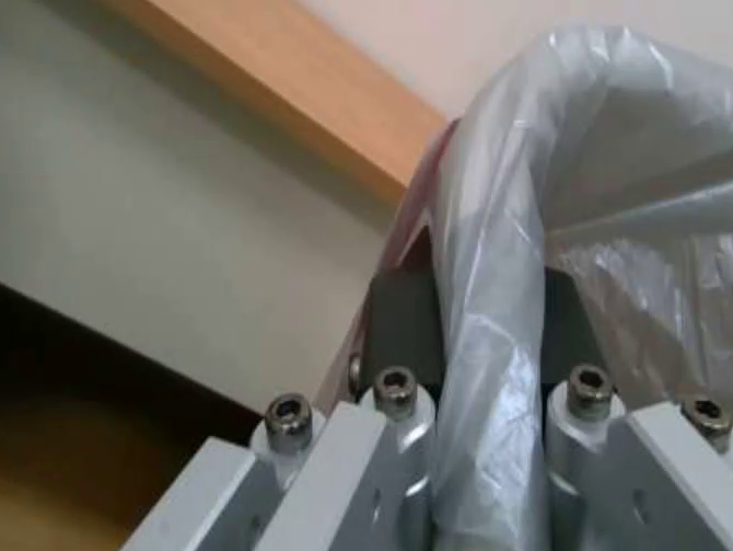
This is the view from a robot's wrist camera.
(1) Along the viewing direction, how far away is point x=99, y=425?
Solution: 57.7 centimeters
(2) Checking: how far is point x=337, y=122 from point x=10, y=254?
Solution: 19.4 centimeters
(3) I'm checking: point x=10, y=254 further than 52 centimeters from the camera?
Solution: no
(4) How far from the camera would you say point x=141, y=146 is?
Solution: 30.3 centimeters
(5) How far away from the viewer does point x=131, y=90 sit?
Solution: 29.2 centimeters
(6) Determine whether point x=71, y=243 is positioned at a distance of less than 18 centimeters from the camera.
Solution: no
